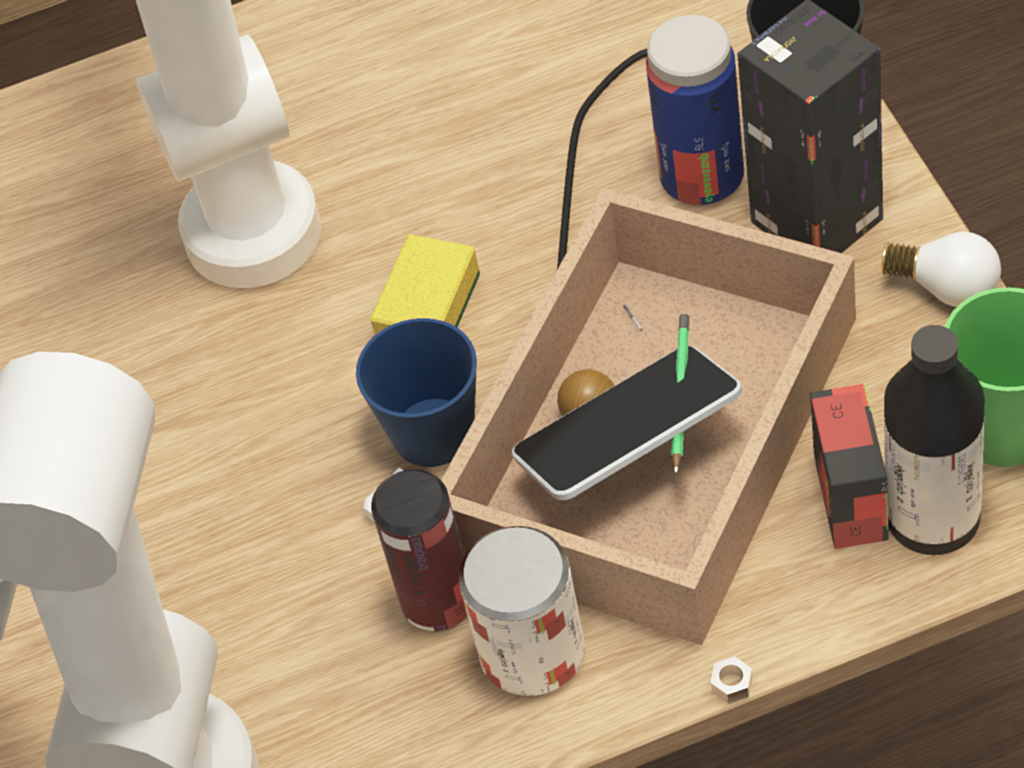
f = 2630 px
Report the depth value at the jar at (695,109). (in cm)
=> 195 cm.
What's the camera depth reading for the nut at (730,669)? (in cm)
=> 180 cm.
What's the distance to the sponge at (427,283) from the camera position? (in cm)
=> 199 cm.
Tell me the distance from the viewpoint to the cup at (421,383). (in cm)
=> 196 cm.
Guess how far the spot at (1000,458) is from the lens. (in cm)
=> 186 cm.
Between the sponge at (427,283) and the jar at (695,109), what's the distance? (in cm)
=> 24 cm.
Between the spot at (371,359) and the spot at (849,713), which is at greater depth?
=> The spot at (849,713).
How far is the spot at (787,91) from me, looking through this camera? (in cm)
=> 186 cm.
